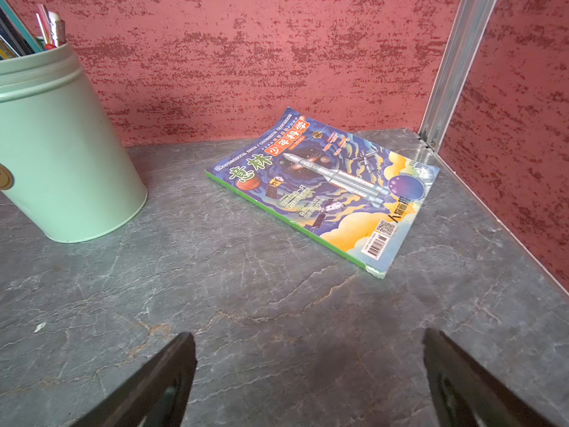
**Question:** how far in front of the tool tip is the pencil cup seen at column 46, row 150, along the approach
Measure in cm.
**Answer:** 13.4 cm.

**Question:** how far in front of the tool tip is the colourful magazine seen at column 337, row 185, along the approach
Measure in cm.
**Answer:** 22.8 cm.

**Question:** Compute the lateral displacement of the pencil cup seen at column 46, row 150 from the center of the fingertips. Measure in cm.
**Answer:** 21.8 cm left.

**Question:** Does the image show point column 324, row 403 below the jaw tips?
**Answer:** Yes.

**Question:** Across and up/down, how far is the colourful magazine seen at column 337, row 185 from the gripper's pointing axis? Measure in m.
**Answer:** 0.039 m right, then 0.026 m down.

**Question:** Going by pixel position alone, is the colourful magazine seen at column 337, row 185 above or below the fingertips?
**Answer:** Above.

